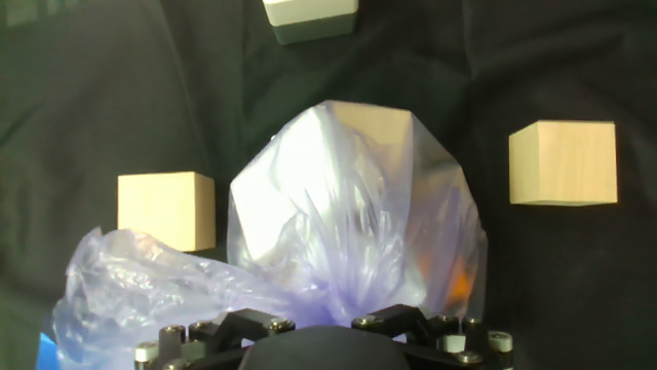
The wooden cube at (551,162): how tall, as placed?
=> I'd say 5.2 centimetres.
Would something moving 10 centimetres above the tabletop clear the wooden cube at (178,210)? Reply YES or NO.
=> YES.
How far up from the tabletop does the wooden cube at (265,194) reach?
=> Its top is 13.5 centimetres up.
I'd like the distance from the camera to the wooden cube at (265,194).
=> The camera is 30.7 centimetres from the wooden cube at (265,194).
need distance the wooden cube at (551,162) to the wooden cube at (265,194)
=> approx 21.7 centimetres
